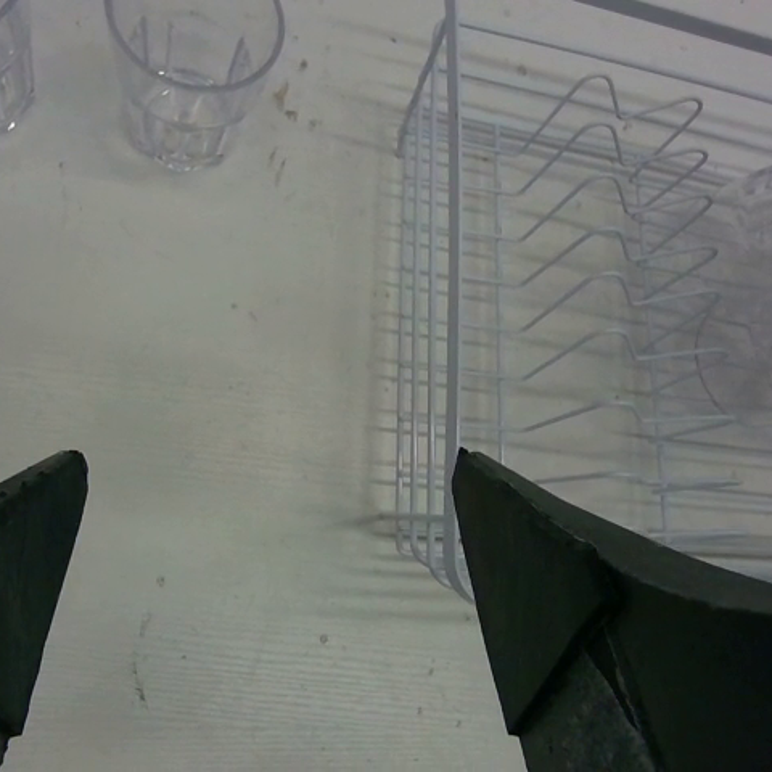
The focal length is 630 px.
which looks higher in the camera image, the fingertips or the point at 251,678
the fingertips
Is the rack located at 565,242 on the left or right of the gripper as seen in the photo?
right
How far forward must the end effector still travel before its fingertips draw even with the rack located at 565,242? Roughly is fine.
27 centimetres
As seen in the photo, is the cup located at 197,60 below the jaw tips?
no
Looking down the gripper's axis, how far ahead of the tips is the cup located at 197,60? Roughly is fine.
33 centimetres
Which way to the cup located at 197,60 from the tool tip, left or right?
left
